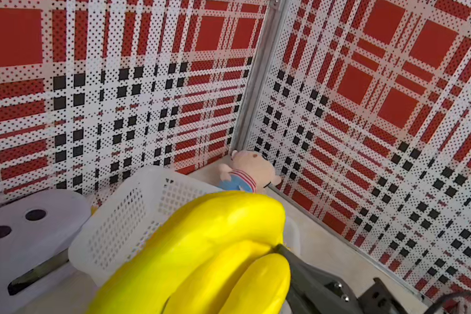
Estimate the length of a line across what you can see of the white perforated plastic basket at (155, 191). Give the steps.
True size: about 26.5 cm
Edge pixels: (72, 264), (186, 176)
Apparent size = sqrt((186 - 72)^2 + (264 - 176)^2) = 144 px
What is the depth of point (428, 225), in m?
0.797
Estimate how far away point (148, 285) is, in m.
0.170
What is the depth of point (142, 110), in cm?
65.7
